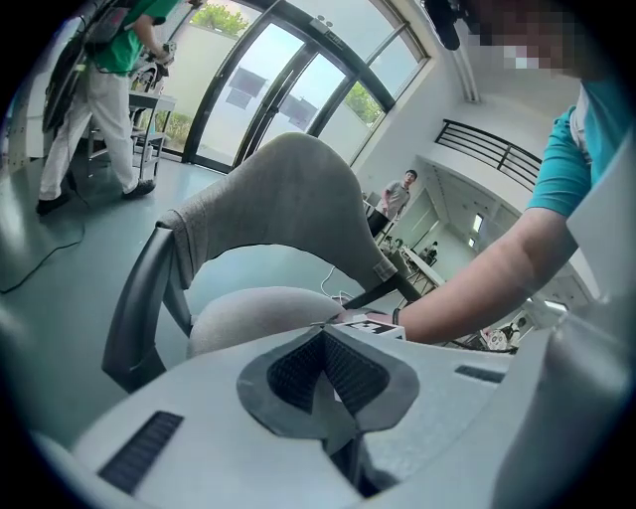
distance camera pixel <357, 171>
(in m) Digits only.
2.51
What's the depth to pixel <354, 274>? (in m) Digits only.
0.44
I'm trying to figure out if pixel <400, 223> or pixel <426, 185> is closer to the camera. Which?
pixel <426, 185>
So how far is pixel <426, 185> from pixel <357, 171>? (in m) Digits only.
2.58
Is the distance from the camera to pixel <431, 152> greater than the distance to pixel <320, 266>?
yes
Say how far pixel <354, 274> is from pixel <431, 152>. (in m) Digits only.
3.79
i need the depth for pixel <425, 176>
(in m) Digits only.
3.22
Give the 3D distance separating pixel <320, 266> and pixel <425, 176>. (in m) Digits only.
3.96
